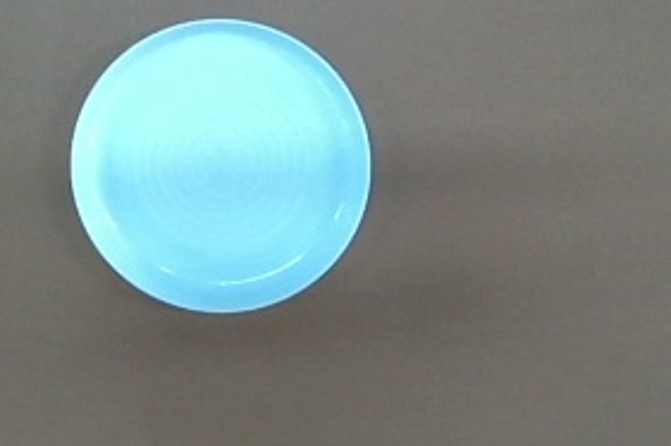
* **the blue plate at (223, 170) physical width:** 19 centimeters
